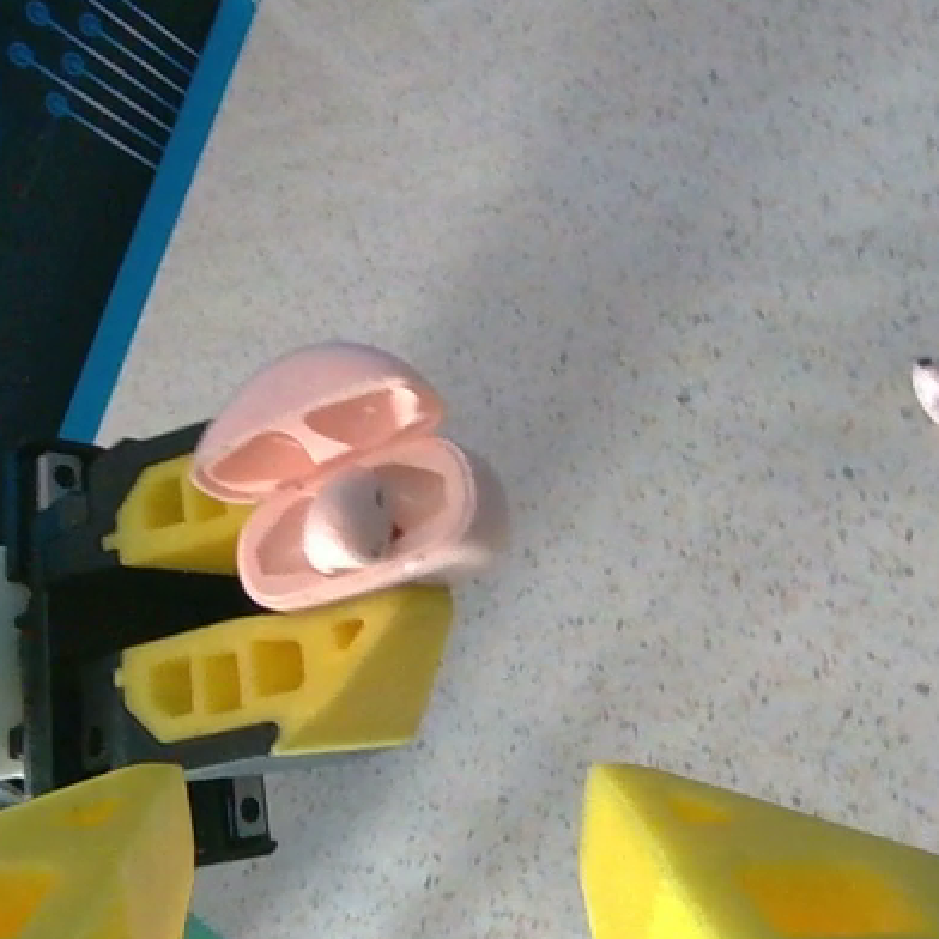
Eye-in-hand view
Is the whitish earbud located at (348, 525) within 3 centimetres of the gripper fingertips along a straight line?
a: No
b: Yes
a
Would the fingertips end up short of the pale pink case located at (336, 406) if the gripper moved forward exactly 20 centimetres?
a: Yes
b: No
b
